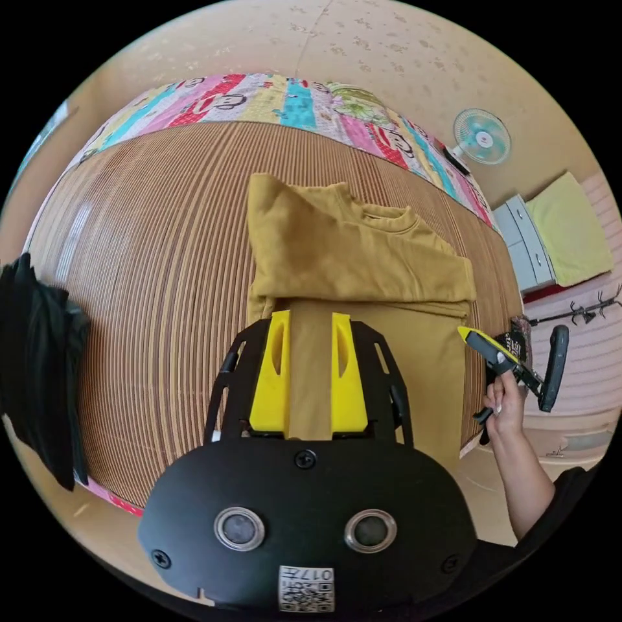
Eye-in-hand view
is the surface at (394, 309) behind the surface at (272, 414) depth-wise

Yep

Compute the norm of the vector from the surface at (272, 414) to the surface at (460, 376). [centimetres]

38.8

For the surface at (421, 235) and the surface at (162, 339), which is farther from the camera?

surface at (421, 235)

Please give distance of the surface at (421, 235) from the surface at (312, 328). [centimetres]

31.1

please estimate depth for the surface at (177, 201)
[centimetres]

19.4

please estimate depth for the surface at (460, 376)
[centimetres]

28.4

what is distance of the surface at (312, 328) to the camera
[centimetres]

21.7

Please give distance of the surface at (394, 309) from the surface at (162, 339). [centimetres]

31.4

